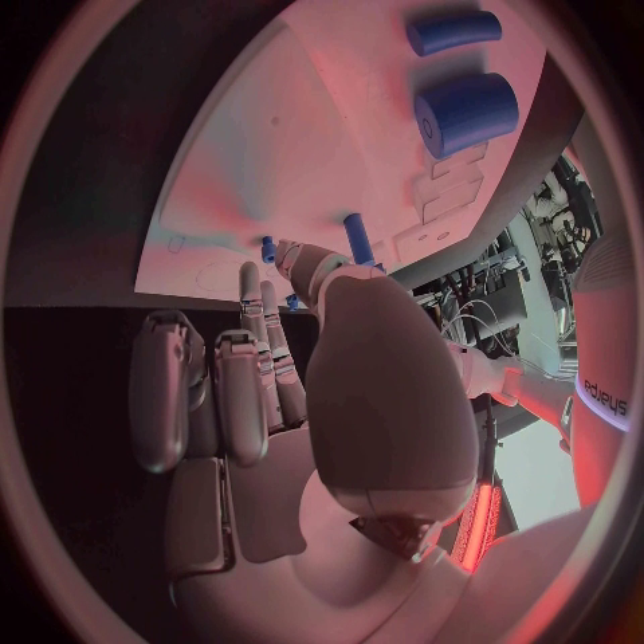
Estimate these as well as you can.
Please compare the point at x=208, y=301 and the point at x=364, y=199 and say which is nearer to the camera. point at x=364, y=199
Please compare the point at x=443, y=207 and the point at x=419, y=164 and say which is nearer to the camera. point at x=419, y=164
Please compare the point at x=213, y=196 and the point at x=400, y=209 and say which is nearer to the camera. point at x=213, y=196
